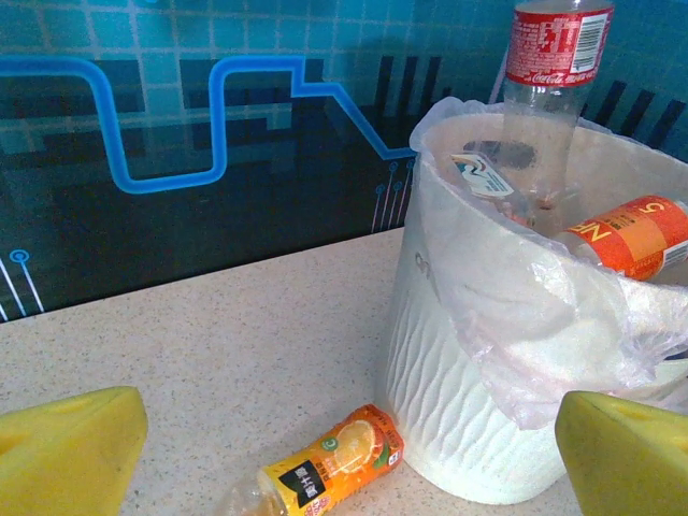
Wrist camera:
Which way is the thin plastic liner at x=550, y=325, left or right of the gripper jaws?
Right.
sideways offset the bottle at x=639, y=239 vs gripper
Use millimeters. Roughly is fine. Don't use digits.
Right two hundred one millimetres.
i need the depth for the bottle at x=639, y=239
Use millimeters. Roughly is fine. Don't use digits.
Two hundred eighty-nine millimetres.
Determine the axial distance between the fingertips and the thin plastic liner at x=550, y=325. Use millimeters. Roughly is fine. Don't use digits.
One hundred twenty-three millimetres.
